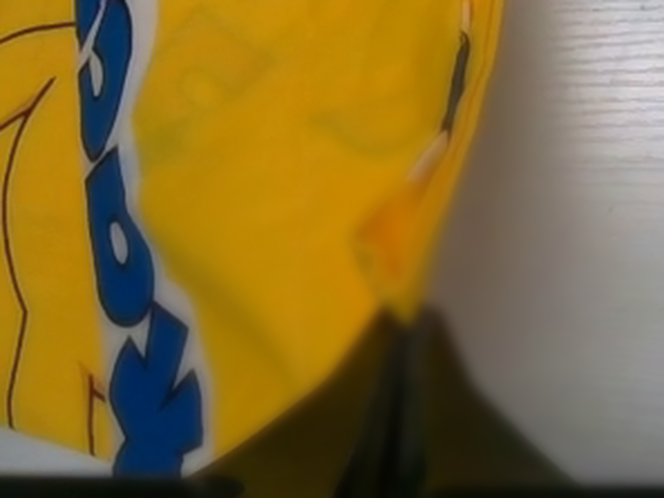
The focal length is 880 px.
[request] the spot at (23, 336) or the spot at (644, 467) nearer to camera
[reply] spot at (644, 467)
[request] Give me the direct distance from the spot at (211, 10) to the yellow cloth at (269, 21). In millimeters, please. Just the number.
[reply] 21
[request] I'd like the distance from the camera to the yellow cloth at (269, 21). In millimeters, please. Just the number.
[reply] 272
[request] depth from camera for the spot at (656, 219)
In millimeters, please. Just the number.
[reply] 249
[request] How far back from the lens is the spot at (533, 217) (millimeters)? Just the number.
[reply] 262
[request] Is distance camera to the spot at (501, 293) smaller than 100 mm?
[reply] No.
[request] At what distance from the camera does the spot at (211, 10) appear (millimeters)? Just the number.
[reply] 280
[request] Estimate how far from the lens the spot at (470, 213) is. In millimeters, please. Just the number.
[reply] 269
